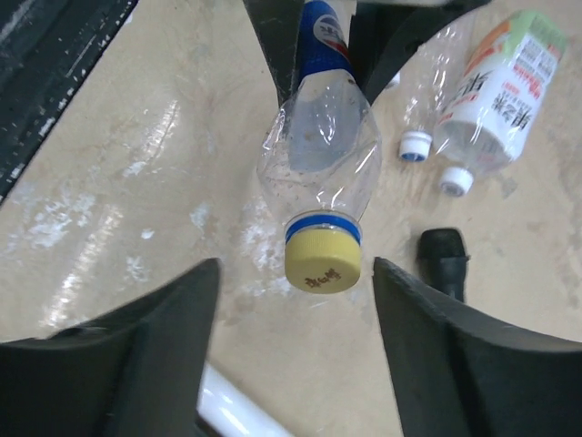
> Which of the yellow cap @ x=322, y=257 or the bottle @ x=318, y=170 would a wiper moving upward from the image's bottom border reach sooner?
The yellow cap.
> An arrow in the image starts at the bottle @ x=318, y=170 and ends at the white cap @ x=457, y=179. Ignoring vertical movement, which way does it point, right or left?
Right.
> Told to pick the object farther left in the photo, which should the robot choose: the yellow cap @ x=322, y=257 or the white cap @ x=457, y=179?
The yellow cap.
> Consider two claims. First: the yellow cap @ x=322, y=257 is farther from the lens than the white cap @ x=457, y=179. Second: the white cap @ x=457, y=179 is farther from the lens than the yellow cap @ x=322, y=257. Which one is correct, the second claim or the first claim?
The second claim.
